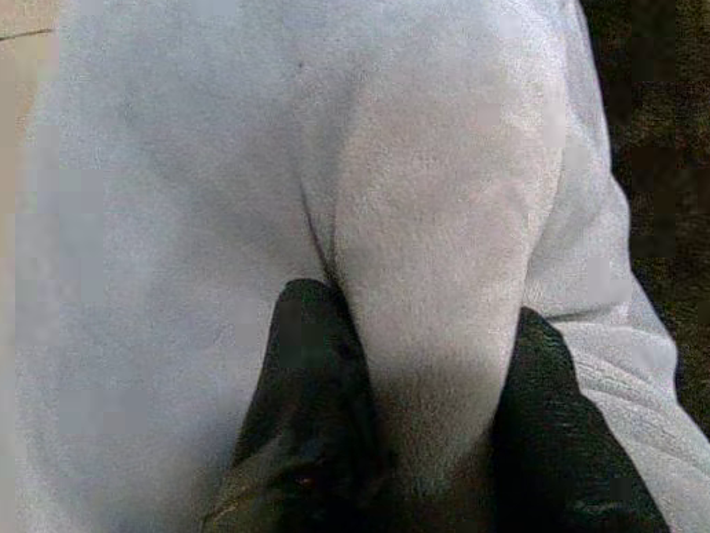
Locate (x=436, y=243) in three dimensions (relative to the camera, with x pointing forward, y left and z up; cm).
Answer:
(6.8, -1.0, 0.3)

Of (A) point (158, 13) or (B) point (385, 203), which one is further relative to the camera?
(A) point (158, 13)

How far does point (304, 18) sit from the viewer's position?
0.09 m

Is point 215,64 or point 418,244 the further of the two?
point 215,64

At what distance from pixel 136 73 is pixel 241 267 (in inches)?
1.78

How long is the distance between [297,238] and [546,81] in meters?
0.05

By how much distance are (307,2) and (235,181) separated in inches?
1.31

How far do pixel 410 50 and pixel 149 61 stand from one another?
60mm

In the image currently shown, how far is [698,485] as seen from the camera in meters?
0.08

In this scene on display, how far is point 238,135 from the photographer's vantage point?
0.334 feet

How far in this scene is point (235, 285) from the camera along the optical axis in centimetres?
10.8

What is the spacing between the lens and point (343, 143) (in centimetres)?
8.1

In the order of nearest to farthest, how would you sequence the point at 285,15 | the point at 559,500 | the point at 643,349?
the point at 559,500 → the point at 285,15 → the point at 643,349

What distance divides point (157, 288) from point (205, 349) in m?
0.02

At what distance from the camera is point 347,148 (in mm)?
79

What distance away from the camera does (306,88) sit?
89 mm

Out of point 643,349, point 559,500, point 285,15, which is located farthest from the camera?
point 643,349

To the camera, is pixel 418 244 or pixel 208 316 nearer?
pixel 418 244

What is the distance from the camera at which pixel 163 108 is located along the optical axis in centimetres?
11.0

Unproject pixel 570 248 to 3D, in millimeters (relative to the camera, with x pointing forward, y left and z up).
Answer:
(113, -45, 4)

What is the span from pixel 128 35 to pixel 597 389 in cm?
11.5

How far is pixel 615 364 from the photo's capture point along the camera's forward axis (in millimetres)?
112

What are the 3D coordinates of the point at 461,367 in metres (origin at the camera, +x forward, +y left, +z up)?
(0.065, -0.013, -0.012)
